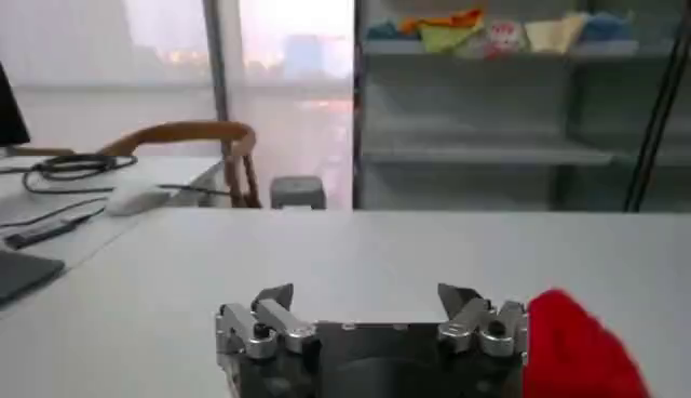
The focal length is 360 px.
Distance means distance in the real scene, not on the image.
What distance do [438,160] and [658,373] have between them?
1.037m

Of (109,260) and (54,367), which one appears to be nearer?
(54,367)

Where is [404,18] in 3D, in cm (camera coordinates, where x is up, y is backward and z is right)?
(76.6, -147.4, 24.0)

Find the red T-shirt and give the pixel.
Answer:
(572, 347)

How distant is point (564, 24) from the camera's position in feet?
3.694

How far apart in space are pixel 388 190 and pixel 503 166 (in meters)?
0.536

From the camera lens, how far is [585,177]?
56.66 inches

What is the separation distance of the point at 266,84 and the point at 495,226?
1.522 metres

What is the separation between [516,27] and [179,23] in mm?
1501

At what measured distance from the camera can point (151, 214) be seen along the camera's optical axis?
60.6 cm

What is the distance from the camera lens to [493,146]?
1.349 metres

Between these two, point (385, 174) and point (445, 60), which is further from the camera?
point (385, 174)

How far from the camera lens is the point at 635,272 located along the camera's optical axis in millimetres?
440

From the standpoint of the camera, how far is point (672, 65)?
1053 millimetres

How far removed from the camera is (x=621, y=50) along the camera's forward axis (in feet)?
3.780

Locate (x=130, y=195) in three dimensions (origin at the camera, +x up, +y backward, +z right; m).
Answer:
(0.014, -0.609, -0.373)

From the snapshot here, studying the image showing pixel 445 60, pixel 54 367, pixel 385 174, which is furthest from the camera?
pixel 385 174

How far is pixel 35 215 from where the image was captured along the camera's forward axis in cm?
60.5
